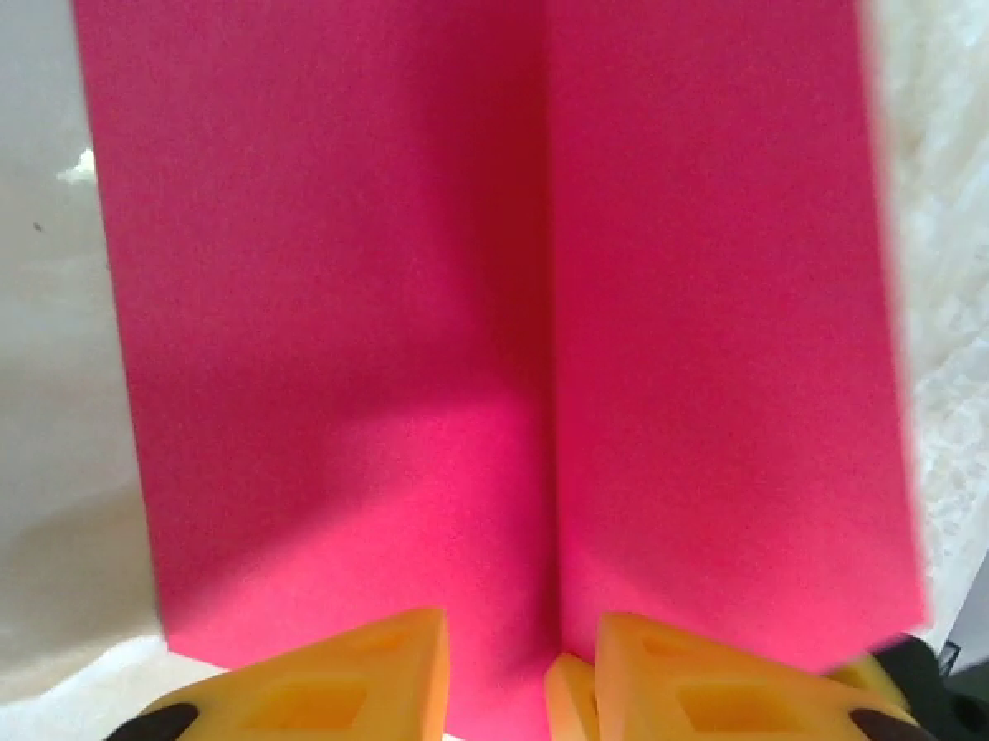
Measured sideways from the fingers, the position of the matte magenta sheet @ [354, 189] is 2.3 cm left.
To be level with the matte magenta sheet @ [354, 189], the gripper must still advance 2.1 cm.
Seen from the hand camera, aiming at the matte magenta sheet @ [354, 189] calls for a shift up.
